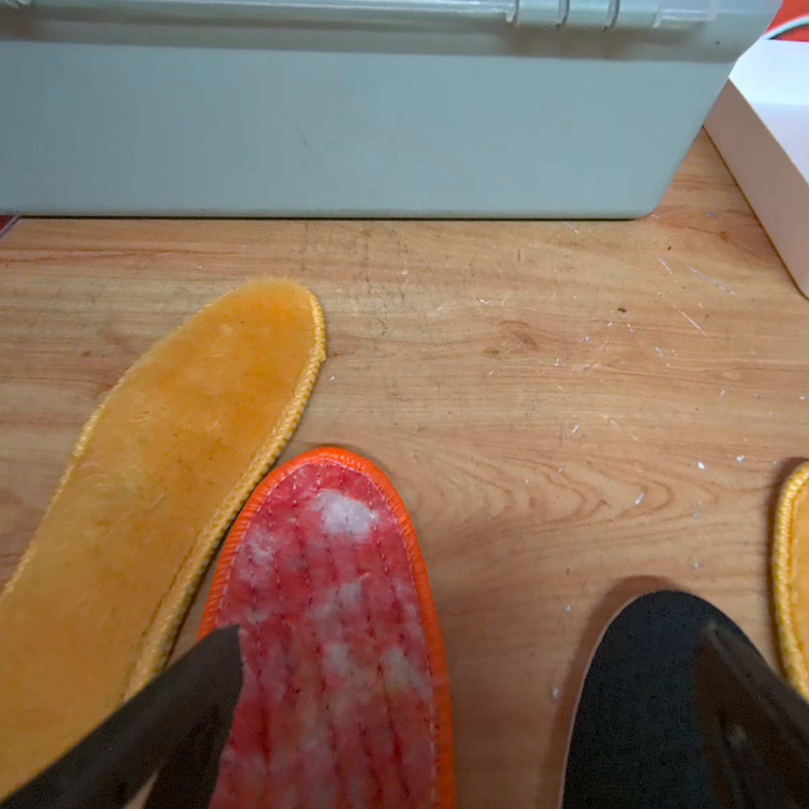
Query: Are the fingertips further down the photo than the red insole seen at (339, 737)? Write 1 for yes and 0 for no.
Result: 0
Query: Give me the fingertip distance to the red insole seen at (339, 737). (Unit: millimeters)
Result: 57 mm
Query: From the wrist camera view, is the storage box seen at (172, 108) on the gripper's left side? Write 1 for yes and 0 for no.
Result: 1
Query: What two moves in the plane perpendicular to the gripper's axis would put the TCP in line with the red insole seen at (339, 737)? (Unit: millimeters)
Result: 33 mm left / 46 mm down
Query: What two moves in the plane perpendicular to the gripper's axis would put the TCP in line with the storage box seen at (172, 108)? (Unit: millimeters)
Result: 128 mm left / 102 mm up
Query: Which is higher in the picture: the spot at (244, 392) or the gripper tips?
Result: the spot at (244, 392)
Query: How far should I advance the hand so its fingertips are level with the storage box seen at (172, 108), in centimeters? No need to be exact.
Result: 17 cm
